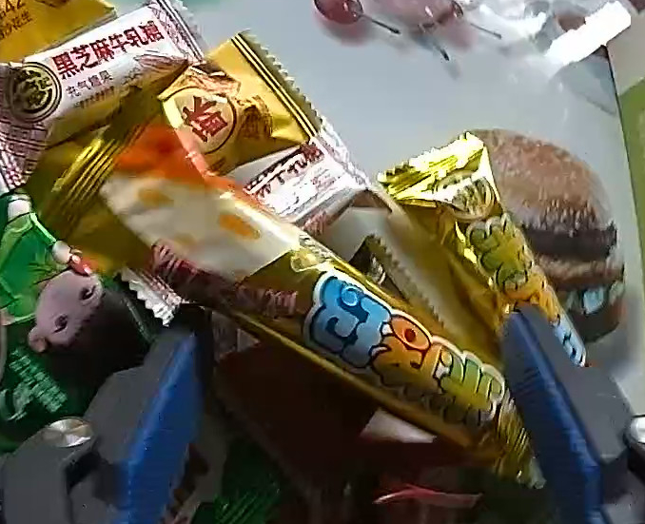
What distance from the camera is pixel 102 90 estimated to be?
0.418ft

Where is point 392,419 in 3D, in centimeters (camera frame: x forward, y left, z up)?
(15.0, -1.8, -4.2)

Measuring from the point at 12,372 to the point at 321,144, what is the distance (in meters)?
0.096

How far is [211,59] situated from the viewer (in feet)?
0.494

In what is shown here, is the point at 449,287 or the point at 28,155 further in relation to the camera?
the point at 449,287

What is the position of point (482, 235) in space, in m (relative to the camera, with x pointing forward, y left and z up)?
(0.165, -0.046, 0.007)

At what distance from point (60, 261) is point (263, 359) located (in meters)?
0.052

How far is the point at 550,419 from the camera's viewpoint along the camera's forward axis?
0.293ft

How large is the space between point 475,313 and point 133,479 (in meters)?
0.123

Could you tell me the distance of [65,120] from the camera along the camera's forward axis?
121mm

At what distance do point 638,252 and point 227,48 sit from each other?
0.191 metres

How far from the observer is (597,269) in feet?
0.705

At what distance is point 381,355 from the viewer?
0.112m

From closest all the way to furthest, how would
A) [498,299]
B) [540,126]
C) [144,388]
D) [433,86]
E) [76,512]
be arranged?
[76,512] → [144,388] → [498,299] → [433,86] → [540,126]

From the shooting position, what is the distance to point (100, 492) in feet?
0.246

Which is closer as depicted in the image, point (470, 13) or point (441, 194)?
point (441, 194)

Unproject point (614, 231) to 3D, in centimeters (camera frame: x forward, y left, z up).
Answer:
(22.6, -12.3, 1.0)

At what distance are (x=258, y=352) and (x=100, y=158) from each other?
5.9 cm

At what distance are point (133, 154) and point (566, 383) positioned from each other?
103mm

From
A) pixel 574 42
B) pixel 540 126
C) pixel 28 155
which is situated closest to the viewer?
pixel 28 155

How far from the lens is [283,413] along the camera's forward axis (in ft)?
0.450

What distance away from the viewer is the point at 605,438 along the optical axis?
0.255 feet

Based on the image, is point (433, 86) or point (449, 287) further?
point (433, 86)
